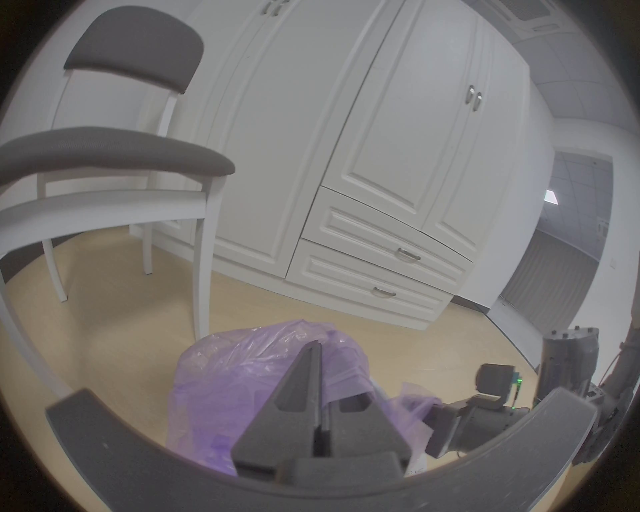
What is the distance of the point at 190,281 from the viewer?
534 millimetres

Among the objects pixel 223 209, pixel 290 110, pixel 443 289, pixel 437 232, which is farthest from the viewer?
pixel 443 289

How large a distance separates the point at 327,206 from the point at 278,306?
39.8cm

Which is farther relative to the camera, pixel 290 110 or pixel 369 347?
pixel 369 347

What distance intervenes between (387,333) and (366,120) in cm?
82.4

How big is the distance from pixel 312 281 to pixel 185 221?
536mm

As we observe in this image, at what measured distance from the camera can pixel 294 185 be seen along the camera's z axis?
511 mm

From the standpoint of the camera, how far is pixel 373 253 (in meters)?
0.609

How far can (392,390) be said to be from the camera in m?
0.440

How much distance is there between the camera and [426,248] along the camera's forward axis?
605 mm

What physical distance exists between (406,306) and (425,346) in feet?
0.783

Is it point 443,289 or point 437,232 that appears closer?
point 437,232

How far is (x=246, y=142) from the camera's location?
0.448m

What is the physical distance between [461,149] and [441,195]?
20.4 centimetres

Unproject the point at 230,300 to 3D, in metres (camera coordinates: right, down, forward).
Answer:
(-0.309, 0.152, 0.550)

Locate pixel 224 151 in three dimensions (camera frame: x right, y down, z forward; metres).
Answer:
(-0.302, -0.335, 0.454)

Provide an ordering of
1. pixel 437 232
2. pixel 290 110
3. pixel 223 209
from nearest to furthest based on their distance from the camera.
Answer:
pixel 290 110, pixel 223 209, pixel 437 232

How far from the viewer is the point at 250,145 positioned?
1.489 ft

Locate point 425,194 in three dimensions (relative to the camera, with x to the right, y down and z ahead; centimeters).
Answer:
(37.3, -21.9, 53.0)

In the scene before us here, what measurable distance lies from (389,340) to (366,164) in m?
0.691

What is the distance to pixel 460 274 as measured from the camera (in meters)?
0.663

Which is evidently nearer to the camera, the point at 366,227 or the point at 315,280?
the point at 366,227

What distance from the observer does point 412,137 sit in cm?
45.2
